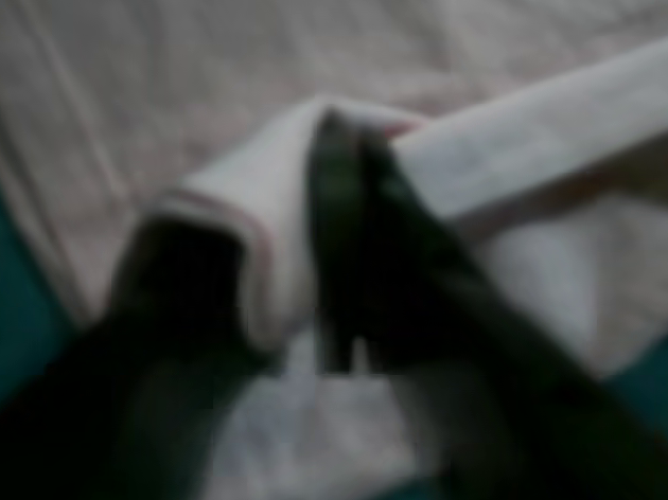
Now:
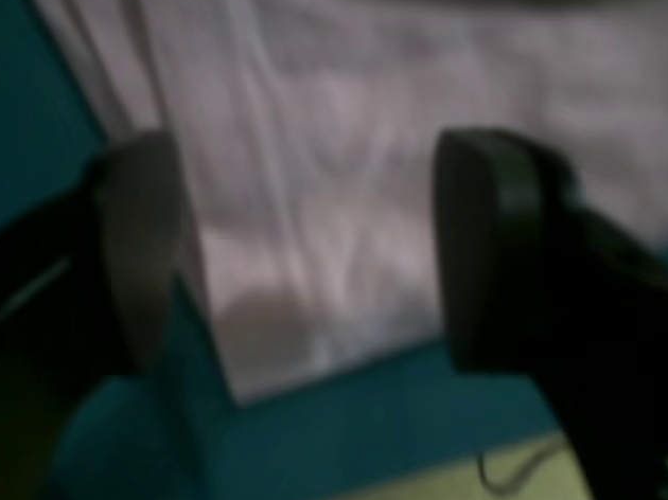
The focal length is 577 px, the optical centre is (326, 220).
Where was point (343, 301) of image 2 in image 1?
[287, 480]
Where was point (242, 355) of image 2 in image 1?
out of view
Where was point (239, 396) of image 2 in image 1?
out of view
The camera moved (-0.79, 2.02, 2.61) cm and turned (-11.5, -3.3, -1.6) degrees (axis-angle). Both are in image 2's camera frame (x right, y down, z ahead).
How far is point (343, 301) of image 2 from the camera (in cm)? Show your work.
In image 1: (287, 480)
Lens distortion: small
With the camera's turn undone = (287, 480) rotated by (11.5, 3.3, 1.6) degrees = (317, 350)
Parallax in y = 350 - 301 = 49 px
Pixels from centre = 350 - 220 = 130 px
Depth = (focal length * move down - pixels from centre * move ahead) / parallax = (577 * 2.02 - 130 * 2.61) / 49 = (1165.54 - 339.3) / 49 = 826.24 / 49 = 16.9 cm
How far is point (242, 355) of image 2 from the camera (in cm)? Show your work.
In image 1: out of view, so can't triangulate
Depth ≈ 16.7 cm
